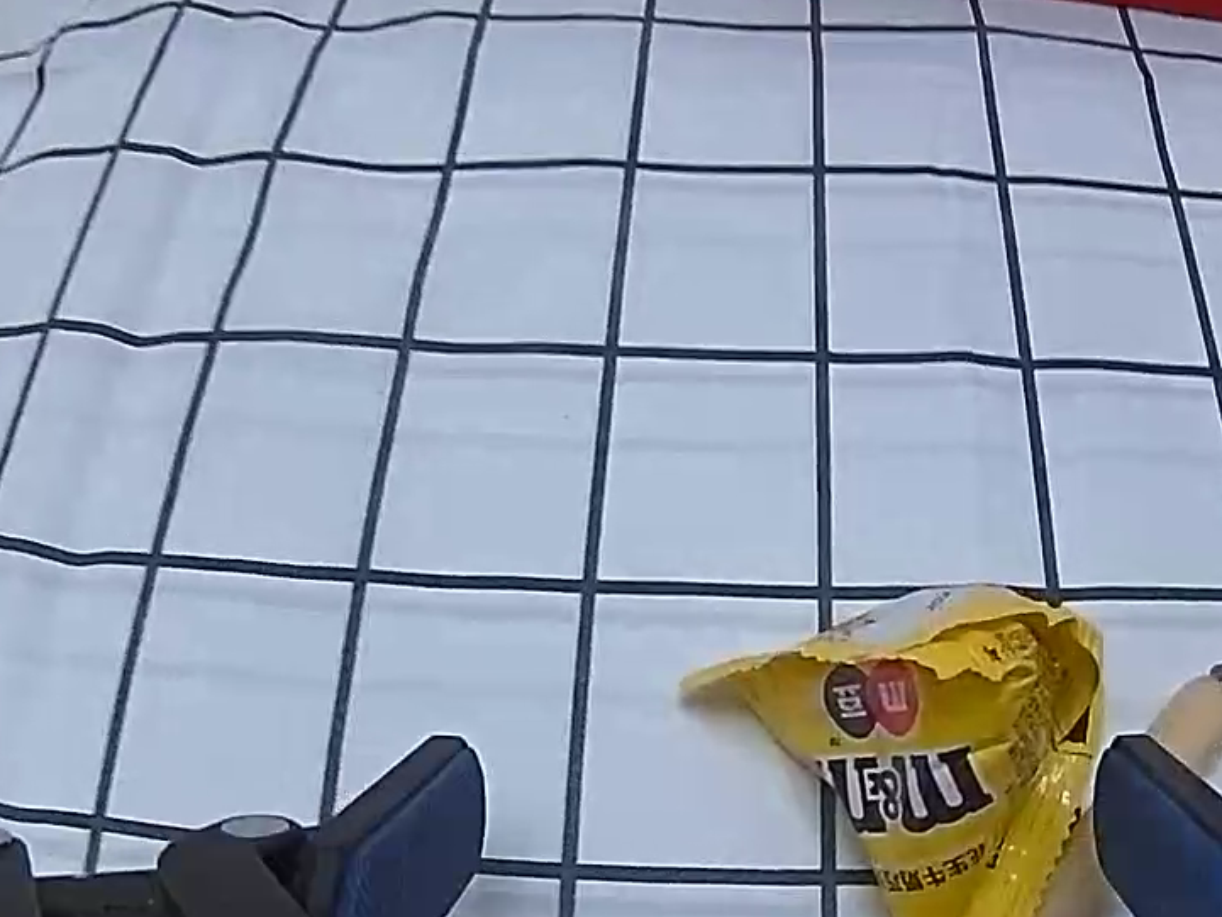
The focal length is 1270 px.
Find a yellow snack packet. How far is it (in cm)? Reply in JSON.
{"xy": [941, 714], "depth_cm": 15.4}
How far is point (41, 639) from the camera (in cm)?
18.9
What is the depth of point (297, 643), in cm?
19.4
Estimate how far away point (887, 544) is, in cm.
21.1
